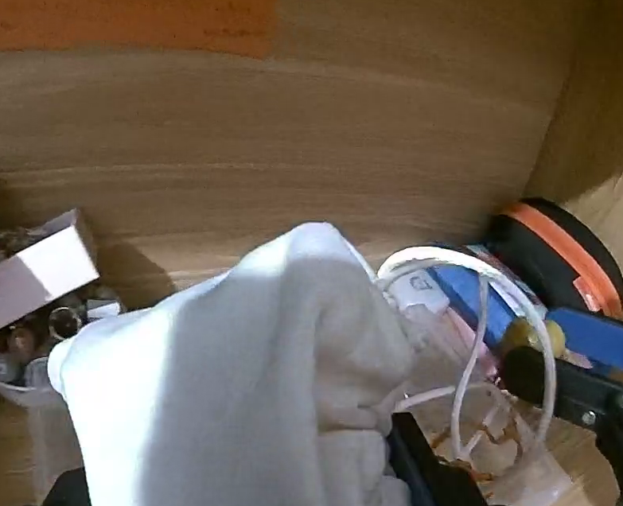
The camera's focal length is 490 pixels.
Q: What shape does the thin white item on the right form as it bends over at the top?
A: A curved loop
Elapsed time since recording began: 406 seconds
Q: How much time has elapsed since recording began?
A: 406 seconds
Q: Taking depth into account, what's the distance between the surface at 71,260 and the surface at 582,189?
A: around 43.7 cm
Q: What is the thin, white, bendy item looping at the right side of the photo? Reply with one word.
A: Cable
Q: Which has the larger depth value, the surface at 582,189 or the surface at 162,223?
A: the surface at 582,189
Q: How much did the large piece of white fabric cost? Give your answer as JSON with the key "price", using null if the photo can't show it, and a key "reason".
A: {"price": null, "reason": "The photo can't show what the fabric cost."}
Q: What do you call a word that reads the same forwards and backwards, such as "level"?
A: A palindrome
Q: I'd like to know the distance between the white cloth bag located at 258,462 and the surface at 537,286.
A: around 38.4 cm
